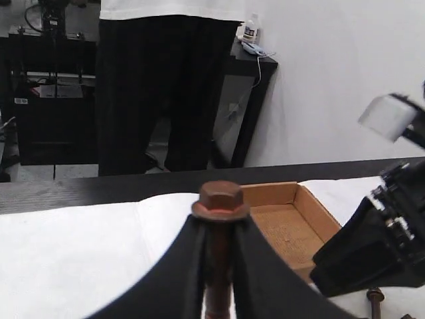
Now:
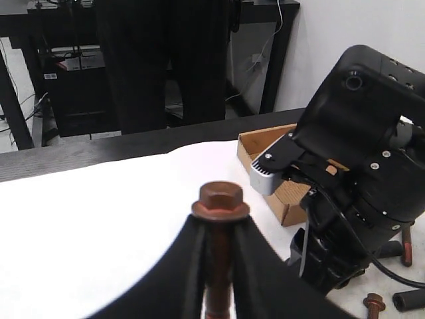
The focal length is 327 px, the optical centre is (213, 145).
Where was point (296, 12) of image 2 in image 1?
[274, 71]
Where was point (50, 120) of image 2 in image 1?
[13, 146]
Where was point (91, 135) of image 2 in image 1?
[55, 166]
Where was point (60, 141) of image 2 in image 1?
[19, 170]
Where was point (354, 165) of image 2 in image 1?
moved
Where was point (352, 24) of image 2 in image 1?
[325, 89]
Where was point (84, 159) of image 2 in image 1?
[48, 200]
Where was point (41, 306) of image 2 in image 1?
out of view
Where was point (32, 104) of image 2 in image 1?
out of view
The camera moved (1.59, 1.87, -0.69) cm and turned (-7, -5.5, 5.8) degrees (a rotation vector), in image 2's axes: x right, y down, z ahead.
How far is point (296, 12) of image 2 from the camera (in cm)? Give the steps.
Same point in image 1: (274, 71)
Lens distortion: small
Without the rotation = (274, 71) rotated by (7, 5.5, -5.8) degrees = (300, 18)
Disparity in y = 18 - 12 = 6 px, too small to triangulate
Depth by eye ≈ 138.0 cm
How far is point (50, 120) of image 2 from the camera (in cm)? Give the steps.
Same point in image 1: (13, 146)
Lens distortion: small
Without the rotation = (13, 146) rotated by (7, 5.5, -5.8) degrees = (52, 125)
Disparity in y = 125 - 120 = 5 px, too small to triangulate
Depth by eye ≈ 180.2 cm
